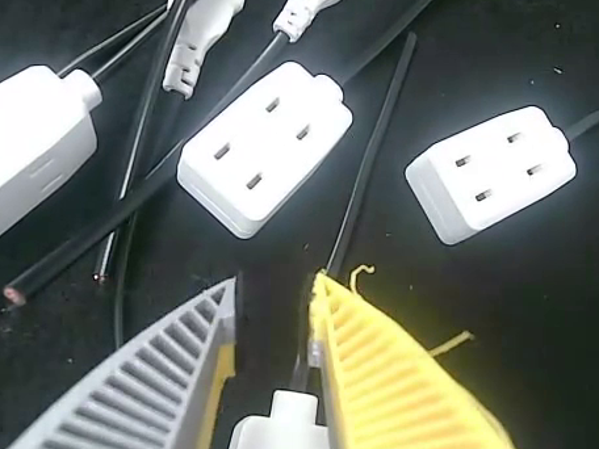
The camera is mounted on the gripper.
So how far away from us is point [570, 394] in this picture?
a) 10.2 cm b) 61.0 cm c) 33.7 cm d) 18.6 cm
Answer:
d) 18.6 cm
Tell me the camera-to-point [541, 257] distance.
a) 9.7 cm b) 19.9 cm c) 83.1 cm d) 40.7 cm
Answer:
b) 19.9 cm
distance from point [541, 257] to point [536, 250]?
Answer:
0.3 cm
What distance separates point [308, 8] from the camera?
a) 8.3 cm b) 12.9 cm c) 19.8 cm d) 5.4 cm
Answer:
c) 19.8 cm
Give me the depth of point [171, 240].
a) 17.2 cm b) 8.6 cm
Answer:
a) 17.2 cm
